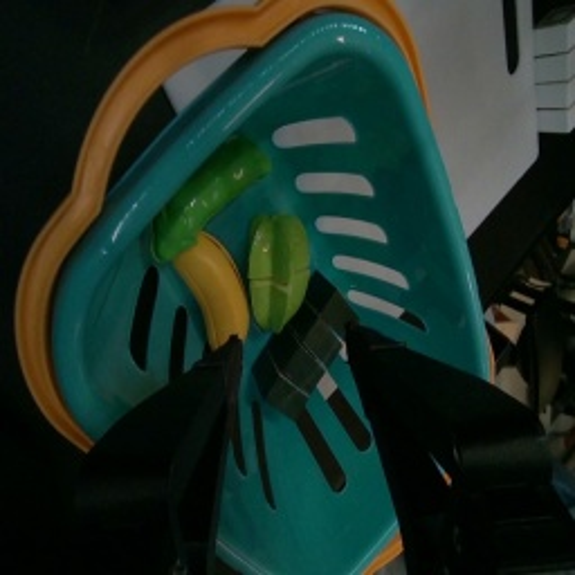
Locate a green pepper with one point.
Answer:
[216,187]

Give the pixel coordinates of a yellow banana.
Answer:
(210, 286)

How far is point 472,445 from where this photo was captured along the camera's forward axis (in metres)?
0.07

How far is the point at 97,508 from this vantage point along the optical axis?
2.70 inches

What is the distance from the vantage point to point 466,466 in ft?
0.23

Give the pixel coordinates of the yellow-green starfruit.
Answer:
[277, 259]

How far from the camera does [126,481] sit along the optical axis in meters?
0.07

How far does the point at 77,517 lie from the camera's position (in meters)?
0.07

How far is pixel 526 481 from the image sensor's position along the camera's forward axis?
7.2 cm
